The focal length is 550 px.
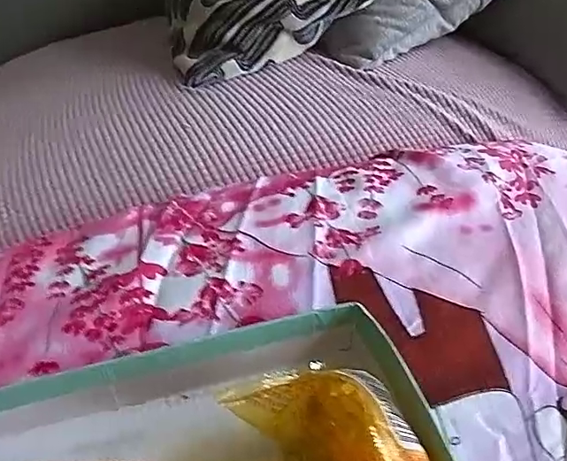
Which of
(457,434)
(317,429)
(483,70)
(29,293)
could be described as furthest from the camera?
(483,70)

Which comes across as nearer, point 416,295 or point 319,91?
point 416,295

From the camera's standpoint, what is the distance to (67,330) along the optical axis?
284 mm

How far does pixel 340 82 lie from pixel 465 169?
165 mm

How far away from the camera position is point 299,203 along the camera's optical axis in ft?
1.217

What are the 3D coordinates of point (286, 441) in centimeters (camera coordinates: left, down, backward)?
(-0.2, 8.3, -20.4)

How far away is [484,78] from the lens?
549 millimetres

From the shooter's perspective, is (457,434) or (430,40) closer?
(457,434)

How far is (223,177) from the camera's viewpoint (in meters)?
0.411

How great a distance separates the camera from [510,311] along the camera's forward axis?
28.9 cm

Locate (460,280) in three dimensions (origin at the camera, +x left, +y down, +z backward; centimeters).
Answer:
(-10.4, 2.6, -31.0)

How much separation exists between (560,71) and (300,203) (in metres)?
0.384

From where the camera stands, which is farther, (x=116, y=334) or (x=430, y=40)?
(x=430, y=40)

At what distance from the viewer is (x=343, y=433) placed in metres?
0.183

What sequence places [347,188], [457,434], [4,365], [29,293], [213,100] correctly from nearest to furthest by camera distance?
1. [457,434]
2. [4,365]
3. [29,293]
4. [347,188]
5. [213,100]

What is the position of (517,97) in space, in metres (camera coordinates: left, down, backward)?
(-0.249, -0.153, -0.537)

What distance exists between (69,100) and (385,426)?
49.1cm

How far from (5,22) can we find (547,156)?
79.5 centimetres

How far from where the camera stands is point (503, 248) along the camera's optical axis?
0.332 m

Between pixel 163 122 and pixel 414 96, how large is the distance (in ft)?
0.765

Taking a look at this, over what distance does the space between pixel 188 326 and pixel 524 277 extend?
201 millimetres

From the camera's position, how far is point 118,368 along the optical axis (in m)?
0.235

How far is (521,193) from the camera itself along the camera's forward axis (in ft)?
1.250
